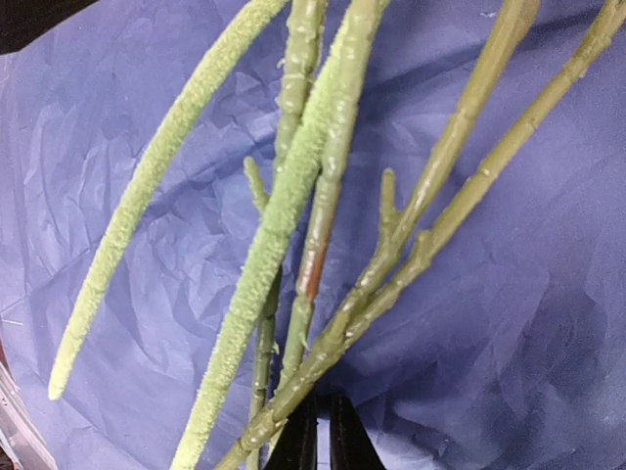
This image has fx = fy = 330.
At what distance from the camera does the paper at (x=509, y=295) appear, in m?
Somewhere near 0.071 m.
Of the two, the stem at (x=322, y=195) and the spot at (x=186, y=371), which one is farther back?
The spot at (x=186, y=371) is further.
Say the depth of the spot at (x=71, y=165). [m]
Roughly 0.114 m.
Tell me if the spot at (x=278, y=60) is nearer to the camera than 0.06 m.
nope
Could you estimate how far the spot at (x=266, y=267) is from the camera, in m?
It's about 0.072 m away.
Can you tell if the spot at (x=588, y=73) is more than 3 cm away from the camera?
yep
